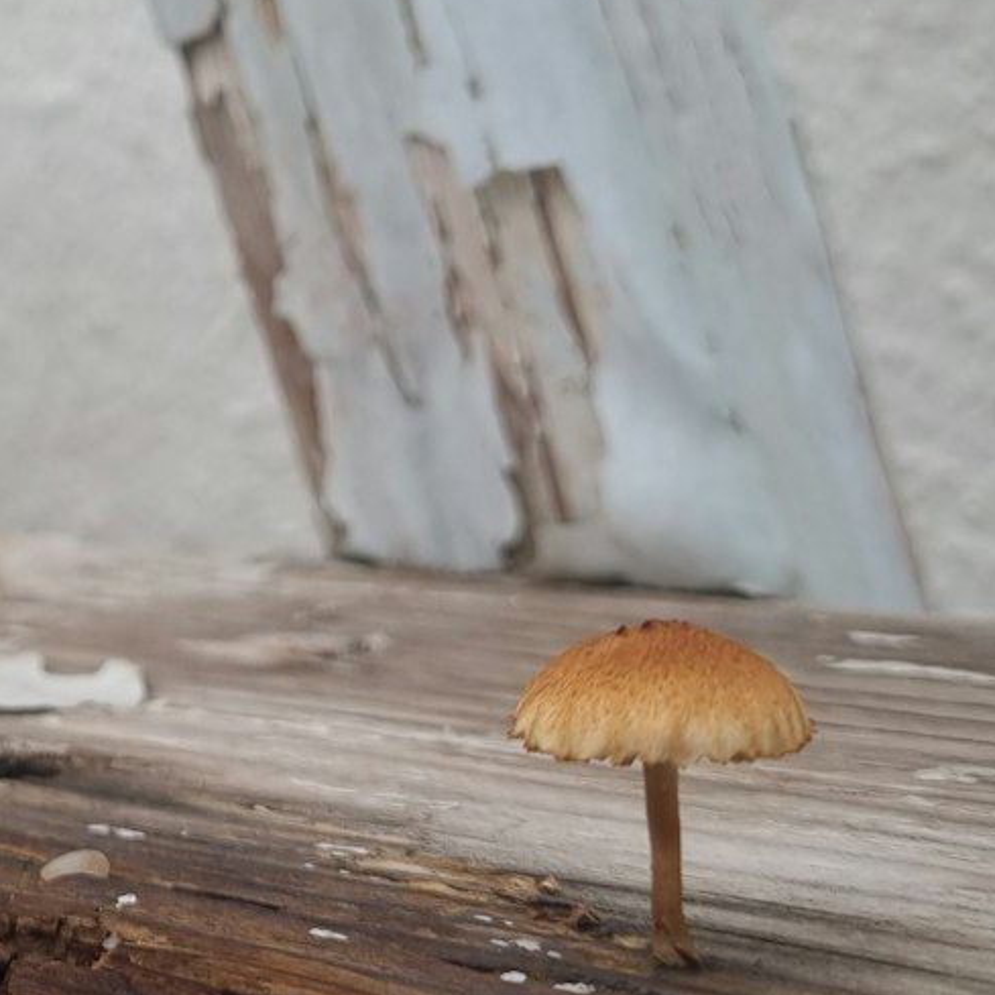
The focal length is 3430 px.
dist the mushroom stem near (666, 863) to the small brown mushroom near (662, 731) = 0.5 inches
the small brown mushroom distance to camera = 8.6 inches
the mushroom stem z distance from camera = 8.9 inches
